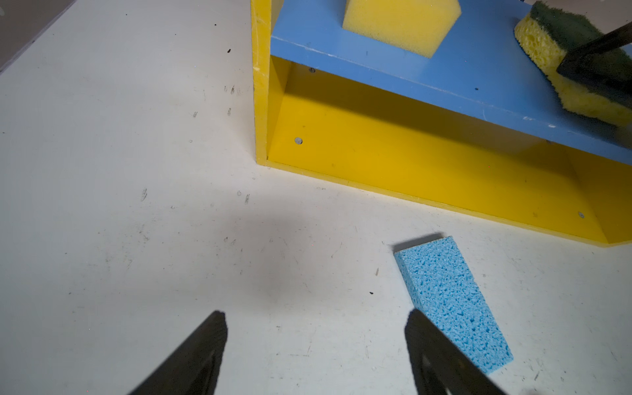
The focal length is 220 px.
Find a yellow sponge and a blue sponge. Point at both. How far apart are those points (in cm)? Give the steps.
Yellow sponge: pixel (411, 25), depth ≈ 15.1 cm
Blue sponge: pixel (444, 291), depth ≈ 23.0 cm
Offset across the image ≈ 21.3 cm
Depth offset = 23.0 - 15.1 = 7.9 cm
Distance = √(offset across the image² + depth offset²) = √(21.3² + 7.9²) = 22.7 cm
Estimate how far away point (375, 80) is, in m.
0.154
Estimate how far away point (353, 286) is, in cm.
22.7
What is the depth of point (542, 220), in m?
0.307
